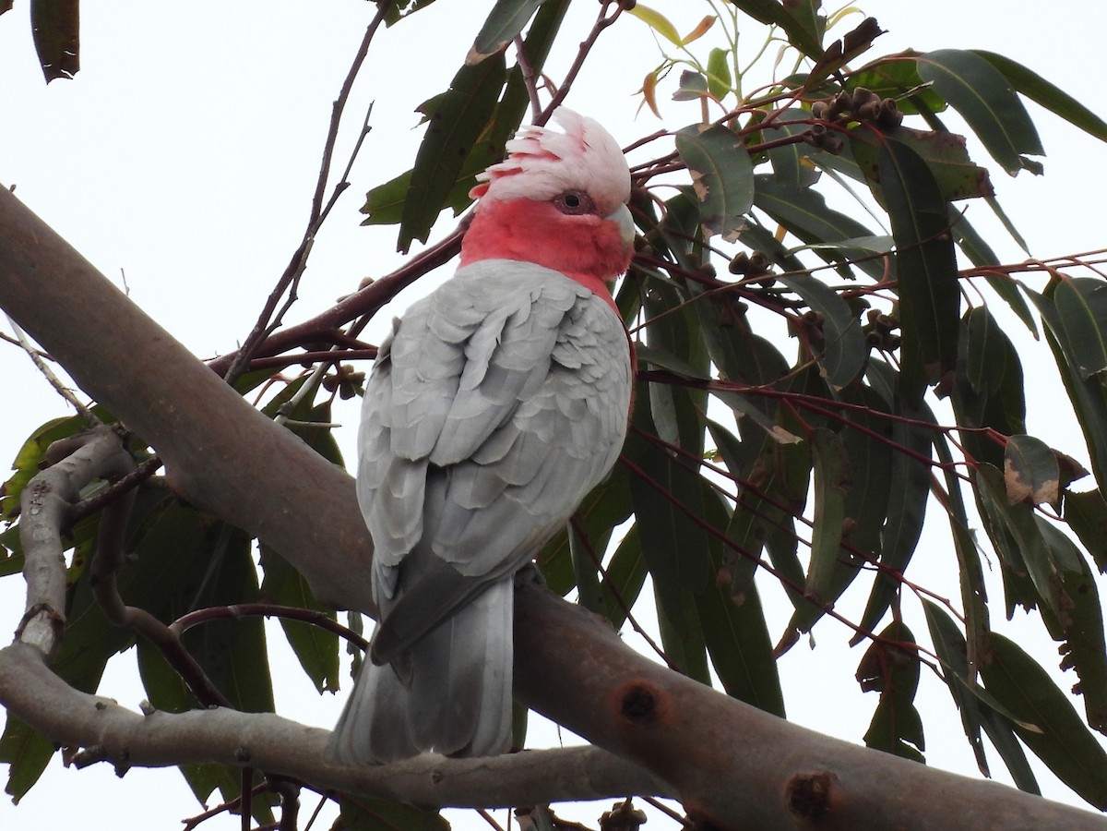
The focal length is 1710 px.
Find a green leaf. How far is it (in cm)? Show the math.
Pixel: (898, 498)
Endpoints: (857, 642), (890, 369)
Span in the image = sqrt((890 - 857)^2 + (642 - 369)^2) = 275 px
Real span ≈ 13.8 cm
Depth = focal length * real span / span in the image = 1710 * 13.8 / 275 = 85.8 cm
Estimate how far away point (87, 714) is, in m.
0.703
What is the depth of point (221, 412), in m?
0.738
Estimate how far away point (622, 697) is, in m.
0.626
